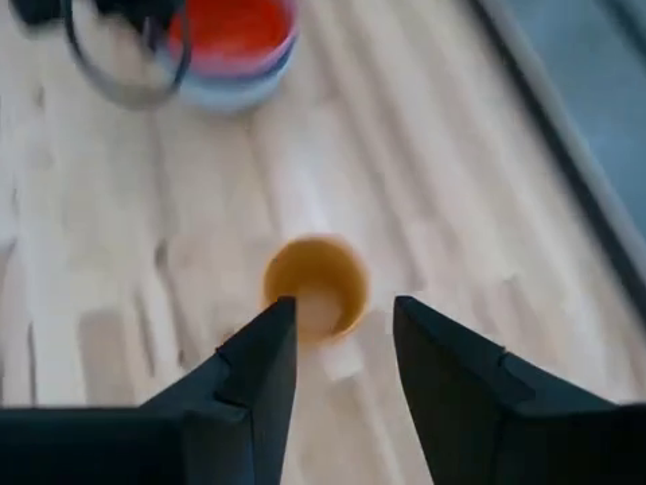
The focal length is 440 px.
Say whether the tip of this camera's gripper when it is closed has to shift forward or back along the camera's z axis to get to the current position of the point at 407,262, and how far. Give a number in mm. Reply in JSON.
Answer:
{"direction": "forward", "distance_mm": 349}

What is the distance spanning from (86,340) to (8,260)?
5.00 inches

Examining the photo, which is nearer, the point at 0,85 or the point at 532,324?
the point at 532,324

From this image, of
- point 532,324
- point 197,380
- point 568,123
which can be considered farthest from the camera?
point 568,123

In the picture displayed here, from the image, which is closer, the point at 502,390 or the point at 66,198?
the point at 502,390

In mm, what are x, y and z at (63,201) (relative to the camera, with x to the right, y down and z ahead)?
(-287, -45, 472)

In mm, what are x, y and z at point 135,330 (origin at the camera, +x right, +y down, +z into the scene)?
(-189, 88, 432)

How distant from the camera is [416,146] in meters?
0.500

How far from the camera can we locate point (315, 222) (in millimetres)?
470

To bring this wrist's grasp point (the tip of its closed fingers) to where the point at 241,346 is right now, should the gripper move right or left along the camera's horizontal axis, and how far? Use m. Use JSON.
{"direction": "left", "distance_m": 0.021}

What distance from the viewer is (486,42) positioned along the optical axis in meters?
0.544

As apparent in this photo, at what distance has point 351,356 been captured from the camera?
430 mm

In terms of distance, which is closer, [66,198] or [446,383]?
[446,383]

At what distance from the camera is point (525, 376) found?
68 millimetres

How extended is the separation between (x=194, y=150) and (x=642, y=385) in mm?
518

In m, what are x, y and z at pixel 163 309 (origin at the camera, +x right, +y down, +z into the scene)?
(-0.162, 0.068, 0.439)

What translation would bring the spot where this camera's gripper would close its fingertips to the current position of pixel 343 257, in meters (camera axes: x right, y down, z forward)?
(0.009, -0.007, 0.217)

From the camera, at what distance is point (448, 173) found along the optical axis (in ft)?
1.606

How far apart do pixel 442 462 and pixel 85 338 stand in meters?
0.437

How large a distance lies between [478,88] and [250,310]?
36.9 cm

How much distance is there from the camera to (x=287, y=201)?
0.477 meters

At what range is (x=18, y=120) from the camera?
0.502m

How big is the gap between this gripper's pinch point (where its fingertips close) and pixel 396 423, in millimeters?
344

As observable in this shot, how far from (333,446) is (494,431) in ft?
1.244

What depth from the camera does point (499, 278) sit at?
45.6cm

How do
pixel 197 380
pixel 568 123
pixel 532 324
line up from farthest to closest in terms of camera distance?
pixel 568 123
pixel 532 324
pixel 197 380

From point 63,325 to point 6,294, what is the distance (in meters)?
0.074
